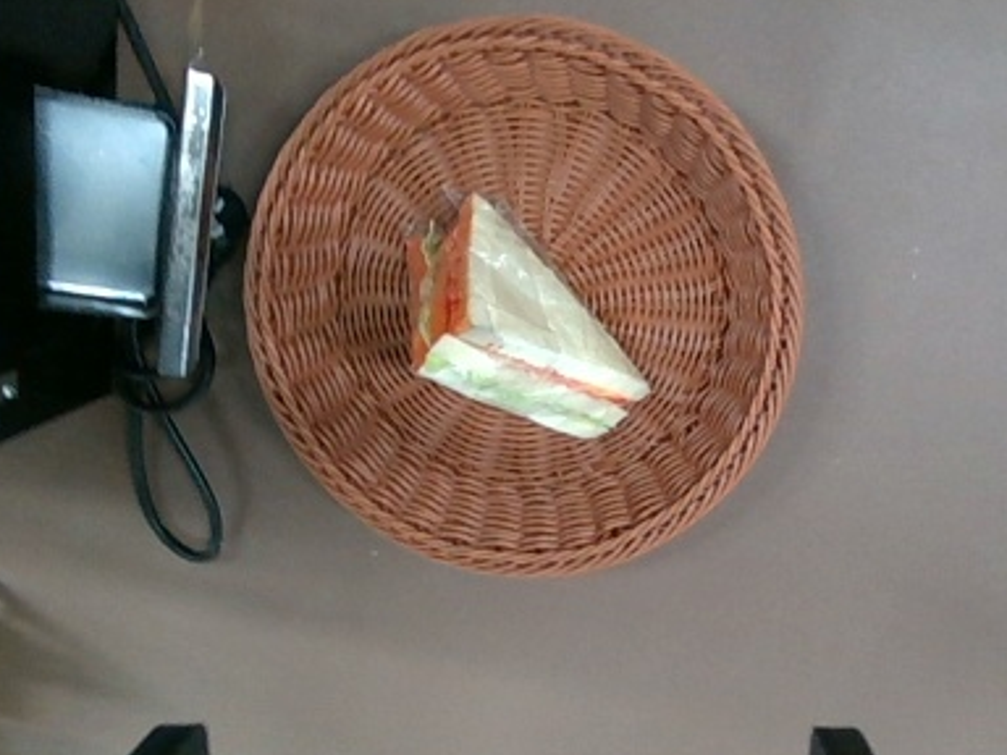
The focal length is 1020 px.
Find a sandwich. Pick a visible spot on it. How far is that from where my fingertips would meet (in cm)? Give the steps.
Where the fingertips would meet: at (519, 740), depth ≈ 16.3 cm
Sandwich: at (517, 326), depth ≈ 47.7 cm
Forward = object depth - fingertip depth = 47.7 - 16.3 = 31.4 cm
Right of the fingertips ≈ -2.4 cm
Down from the fingertips ≈ -9.4 cm
Straight-line distance = sqrt(forward^2 + right^2 + down^2) = sqrt(31.4^2 + (-2.4)^2 + (-9.4)^2) = 32.9 cm
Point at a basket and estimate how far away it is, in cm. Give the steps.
Pixel: (352, 481)
Edge pixels: (245, 297), (803, 297)
Apparent span = 803 - 245 = 558 px
Physical span ≈ 29.1 cm
Distance from the camera = focal length * physical span / apparent span = 1020 * 29.1 / 558 = 53.2 cm
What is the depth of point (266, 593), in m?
0.641
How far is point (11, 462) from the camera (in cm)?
62.9
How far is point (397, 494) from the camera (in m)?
0.576
